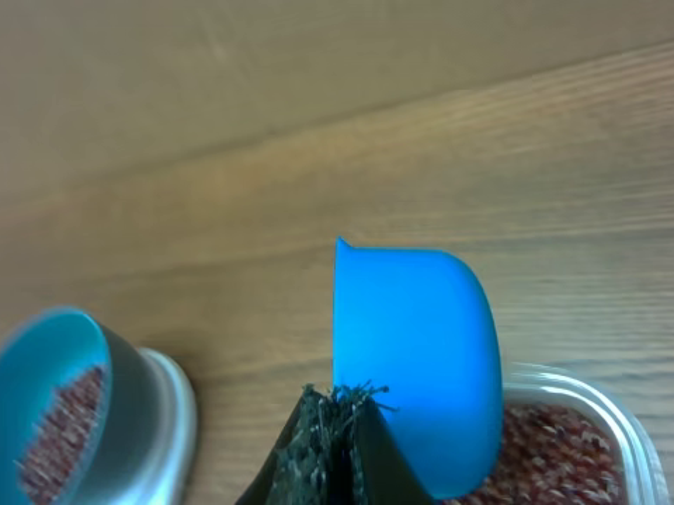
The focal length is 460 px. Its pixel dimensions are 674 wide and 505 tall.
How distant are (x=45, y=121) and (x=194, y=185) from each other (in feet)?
0.69

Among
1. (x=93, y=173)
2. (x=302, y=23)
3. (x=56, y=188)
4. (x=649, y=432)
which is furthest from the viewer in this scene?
(x=56, y=188)

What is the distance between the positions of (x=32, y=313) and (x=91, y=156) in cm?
21.6

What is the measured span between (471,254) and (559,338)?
87 millimetres

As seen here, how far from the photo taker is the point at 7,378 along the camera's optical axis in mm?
382

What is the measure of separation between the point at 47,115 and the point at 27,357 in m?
0.32

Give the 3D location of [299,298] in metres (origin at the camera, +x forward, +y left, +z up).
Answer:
(0.396, 0.032, -0.039)

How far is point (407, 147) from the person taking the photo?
1.375 feet

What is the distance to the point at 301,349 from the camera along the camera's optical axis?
37.2cm

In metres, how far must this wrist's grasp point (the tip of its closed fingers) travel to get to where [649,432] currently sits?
0.24

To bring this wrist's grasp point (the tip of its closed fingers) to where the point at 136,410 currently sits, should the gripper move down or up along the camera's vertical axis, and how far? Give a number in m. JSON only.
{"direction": "down", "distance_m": 0.078}

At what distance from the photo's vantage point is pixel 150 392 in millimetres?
352

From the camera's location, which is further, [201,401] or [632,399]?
[201,401]

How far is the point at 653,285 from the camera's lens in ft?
0.91

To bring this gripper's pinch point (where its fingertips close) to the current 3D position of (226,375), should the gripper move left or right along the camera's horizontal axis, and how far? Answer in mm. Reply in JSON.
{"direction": "left", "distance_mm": 97}

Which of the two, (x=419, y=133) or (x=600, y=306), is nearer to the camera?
(x=600, y=306)

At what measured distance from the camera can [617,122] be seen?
1.105 ft

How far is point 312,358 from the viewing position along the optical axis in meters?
0.36

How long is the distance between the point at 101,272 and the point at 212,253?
0.549 feet

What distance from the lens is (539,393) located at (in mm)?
224

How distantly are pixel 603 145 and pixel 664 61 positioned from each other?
0.287ft

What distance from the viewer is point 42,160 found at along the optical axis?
64.3 centimetres

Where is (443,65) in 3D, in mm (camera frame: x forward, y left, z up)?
(404, -95, 168)

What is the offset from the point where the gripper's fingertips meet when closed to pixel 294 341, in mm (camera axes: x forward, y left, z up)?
(284, 37, -39)

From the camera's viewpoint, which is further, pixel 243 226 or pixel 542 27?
pixel 243 226

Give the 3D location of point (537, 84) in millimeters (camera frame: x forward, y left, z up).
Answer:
(387, -173, 145)

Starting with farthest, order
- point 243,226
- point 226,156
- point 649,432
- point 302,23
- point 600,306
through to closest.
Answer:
point 226,156, point 243,226, point 302,23, point 600,306, point 649,432
